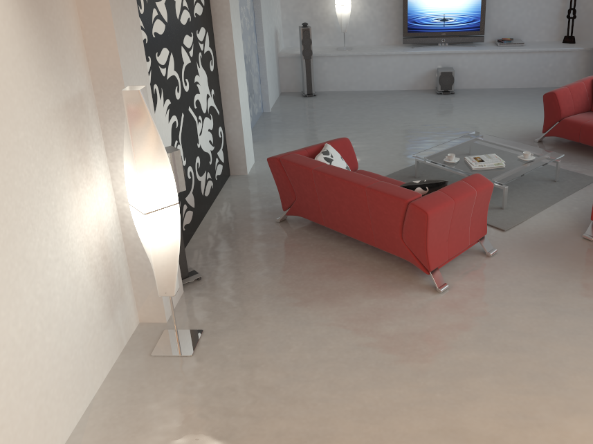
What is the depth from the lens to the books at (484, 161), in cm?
629.7
